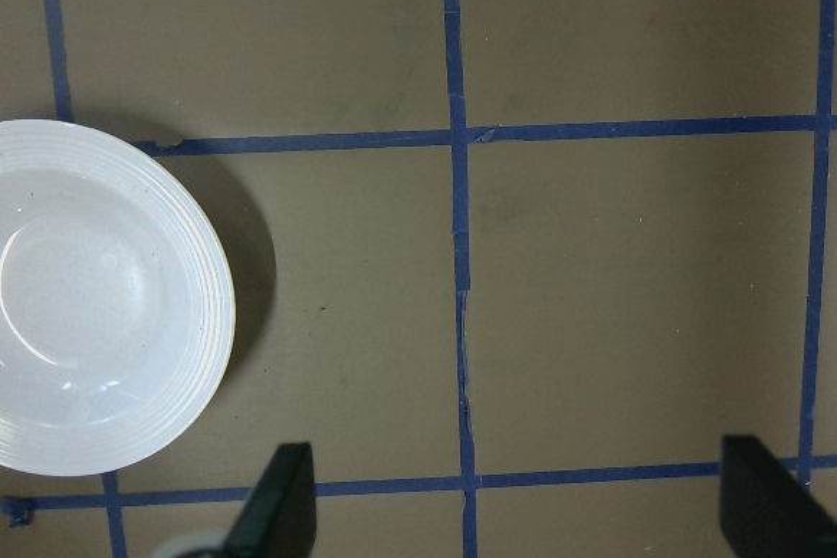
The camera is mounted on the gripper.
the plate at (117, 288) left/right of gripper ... Left
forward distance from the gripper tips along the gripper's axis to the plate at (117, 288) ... 268 mm
